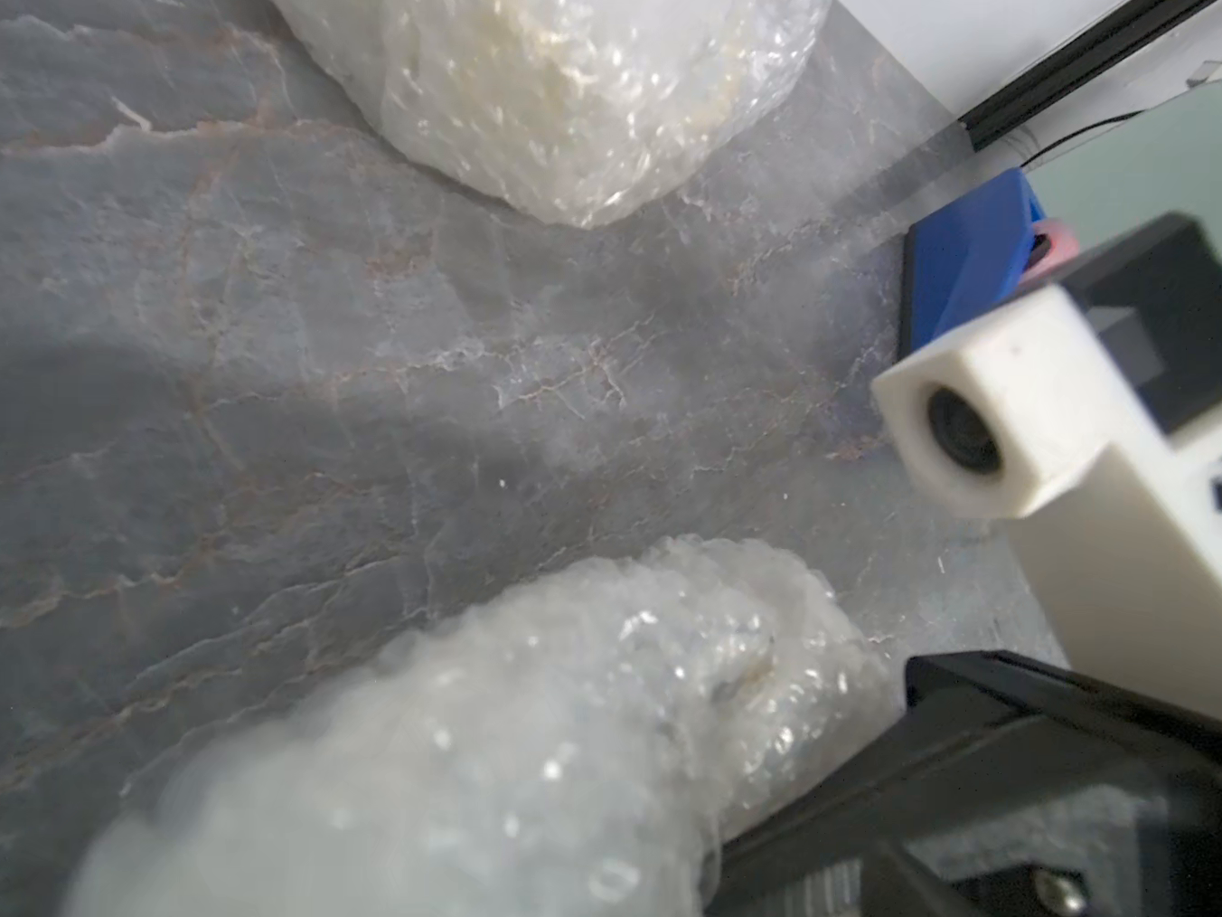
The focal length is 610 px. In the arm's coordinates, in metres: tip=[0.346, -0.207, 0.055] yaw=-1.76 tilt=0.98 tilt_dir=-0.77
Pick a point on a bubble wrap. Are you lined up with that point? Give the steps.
Bubble wrap: pixel (565, 89)
Where the gripper would land if it went straight down: (429, 821)
Offset right in the image ≈ -0.014 m (measured in the arm's xy plane; from this camera angle, the point appears right of the landing spot)
Offset up in the image ≈ 0.122 m
Image right, in the arm's axes = (cos(yaw), sin(yaw)) = (cos(-1.76), sin(-1.76)) = (-0.188, -0.982)
Image up, in the arm's axes = (-sin(yaw), cos(yaw)) = (0.982, -0.188)
Move = offset right * image right + offset up * image up = -0.014 * (-0.188, -0.982) + 0.122 * (0.982, -0.188) = (0.122, -0.009) m
Goal = tip + move = (0.346, -0.207) + (0.122, -0.009) = (0.468, -0.216) m
Distance to move = sqrt(0.122^2 + (-0.009)^2) = 0.122 m
Lined up (within 0.02 m)? 0.122 >= 0.02, so no
